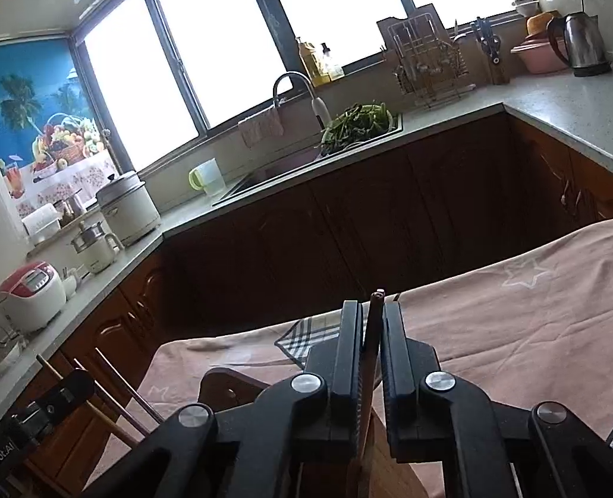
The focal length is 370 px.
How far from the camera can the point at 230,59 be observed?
183.8 centimetres

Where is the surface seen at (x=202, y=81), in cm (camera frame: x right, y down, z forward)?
(-64.3, -95.8, 193.2)

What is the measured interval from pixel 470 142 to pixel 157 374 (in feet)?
3.522

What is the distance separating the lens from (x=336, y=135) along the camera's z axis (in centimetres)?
139.8

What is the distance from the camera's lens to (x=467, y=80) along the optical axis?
1.287m

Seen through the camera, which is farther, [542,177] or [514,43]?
[514,43]

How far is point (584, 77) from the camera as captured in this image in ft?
2.731

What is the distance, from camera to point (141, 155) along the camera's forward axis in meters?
2.241

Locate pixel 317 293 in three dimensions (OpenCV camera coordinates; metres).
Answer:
(0.044, 0.179, 1.481)

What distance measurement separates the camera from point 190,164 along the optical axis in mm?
1968

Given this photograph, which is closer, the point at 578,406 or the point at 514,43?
the point at 578,406

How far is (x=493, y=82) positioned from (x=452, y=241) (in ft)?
2.359

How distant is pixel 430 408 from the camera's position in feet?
0.237

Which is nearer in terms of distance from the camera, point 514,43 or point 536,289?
point 536,289

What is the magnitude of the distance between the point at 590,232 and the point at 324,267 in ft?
3.575

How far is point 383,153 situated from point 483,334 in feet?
2.945

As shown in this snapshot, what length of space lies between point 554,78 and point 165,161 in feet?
6.690

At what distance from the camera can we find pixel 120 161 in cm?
222.9

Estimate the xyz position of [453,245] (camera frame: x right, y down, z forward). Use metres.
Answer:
(0.530, -0.007, 1.249)

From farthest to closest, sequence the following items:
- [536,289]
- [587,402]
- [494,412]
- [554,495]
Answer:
1. [536,289]
2. [587,402]
3. [494,412]
4. [554,495]

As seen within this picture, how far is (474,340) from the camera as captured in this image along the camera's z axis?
0.348 metres

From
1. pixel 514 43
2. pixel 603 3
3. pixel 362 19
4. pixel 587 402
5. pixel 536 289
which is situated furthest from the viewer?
pixel 362 19

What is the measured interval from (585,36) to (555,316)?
108.5cm
